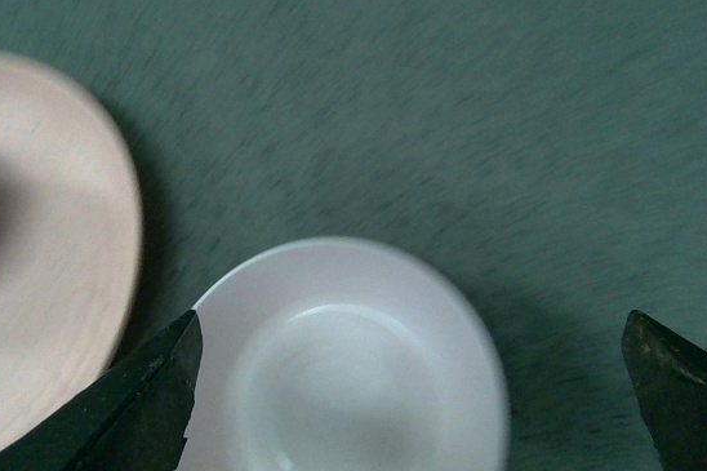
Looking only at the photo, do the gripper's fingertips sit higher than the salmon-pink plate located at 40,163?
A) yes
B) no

B

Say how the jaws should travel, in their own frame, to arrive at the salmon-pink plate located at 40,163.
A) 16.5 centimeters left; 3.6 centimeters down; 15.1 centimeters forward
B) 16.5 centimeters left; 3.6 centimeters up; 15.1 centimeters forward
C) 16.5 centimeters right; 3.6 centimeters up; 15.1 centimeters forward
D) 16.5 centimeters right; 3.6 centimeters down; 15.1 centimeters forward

A

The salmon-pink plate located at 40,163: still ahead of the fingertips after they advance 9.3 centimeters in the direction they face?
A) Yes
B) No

A

